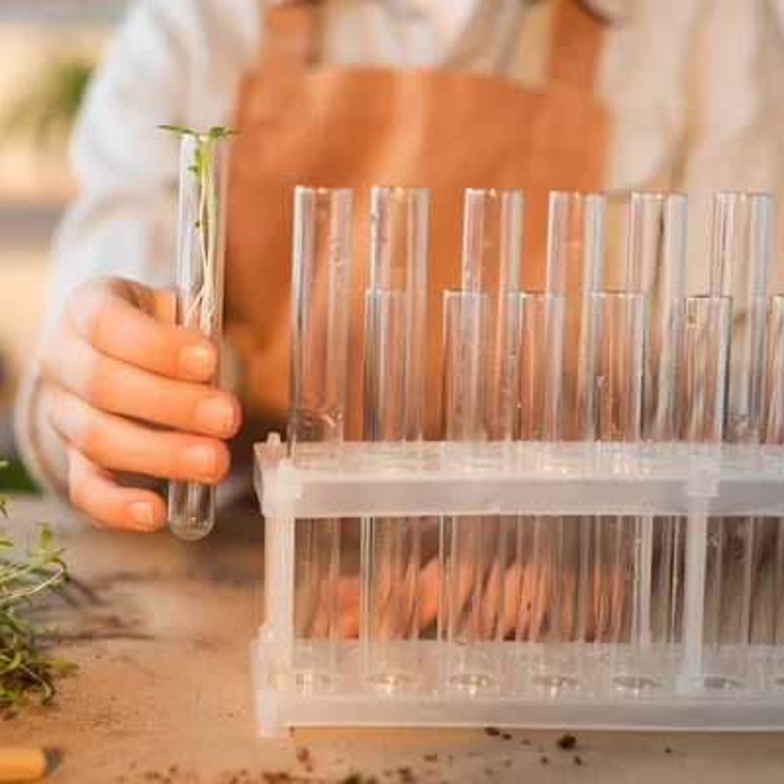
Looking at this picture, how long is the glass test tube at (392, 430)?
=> 15.1 centimeters
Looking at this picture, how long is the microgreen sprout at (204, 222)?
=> 6.1 centimeters
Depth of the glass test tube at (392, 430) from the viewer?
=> 57.9 centimeters
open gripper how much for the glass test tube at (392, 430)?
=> 1.7 centimeters
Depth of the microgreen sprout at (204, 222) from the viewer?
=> 57.9 centimeters
